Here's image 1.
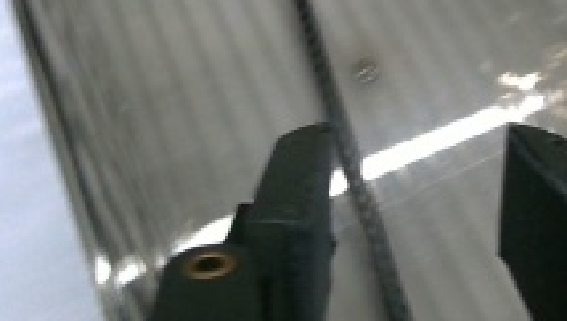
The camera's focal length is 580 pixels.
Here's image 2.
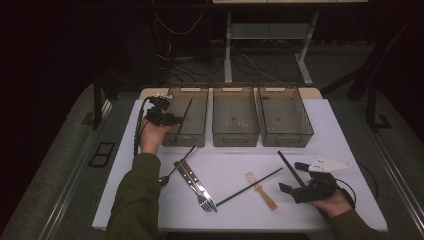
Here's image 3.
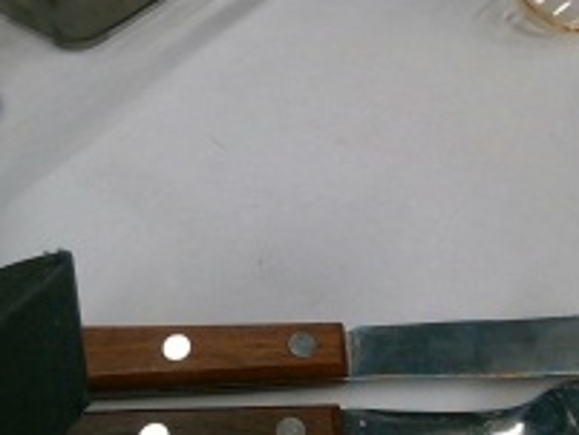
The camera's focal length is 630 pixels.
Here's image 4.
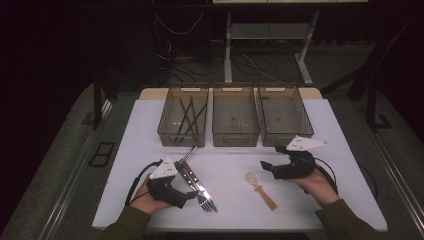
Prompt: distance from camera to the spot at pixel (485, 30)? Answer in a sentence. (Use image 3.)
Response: The distance from the camera to the spot at pixel (485, 30) is 236 mm.

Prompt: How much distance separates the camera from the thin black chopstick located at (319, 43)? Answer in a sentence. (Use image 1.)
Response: The thin black chopstick located at (319, 43) has a depth from the camera of 194 mm.

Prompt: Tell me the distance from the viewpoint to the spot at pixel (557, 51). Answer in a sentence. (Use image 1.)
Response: Seen from the camera, the spot at pixel (557, 51) lies at a depth of 187 mm.

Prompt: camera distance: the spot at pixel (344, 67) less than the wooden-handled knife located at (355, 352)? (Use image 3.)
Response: No

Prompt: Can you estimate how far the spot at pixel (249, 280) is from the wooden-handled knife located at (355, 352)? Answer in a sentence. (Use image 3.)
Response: The 3D distance between the wooden-handled knife located at (355, 352) and the spot at pixel (249, 280) comes to 35 mm.

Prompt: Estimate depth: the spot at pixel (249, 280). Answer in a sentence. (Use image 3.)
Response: The spot at pixel (249, 280) sits 160 mm from the camera.

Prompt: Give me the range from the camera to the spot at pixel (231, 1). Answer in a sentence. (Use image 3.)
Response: The spot at pixel (231, 1) appears at a camera distance of 242 mm.

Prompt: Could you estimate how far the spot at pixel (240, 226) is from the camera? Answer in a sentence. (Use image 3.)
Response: Along the camera's viewing axis, the spot at pixel (240, 226) is 172 mm out.

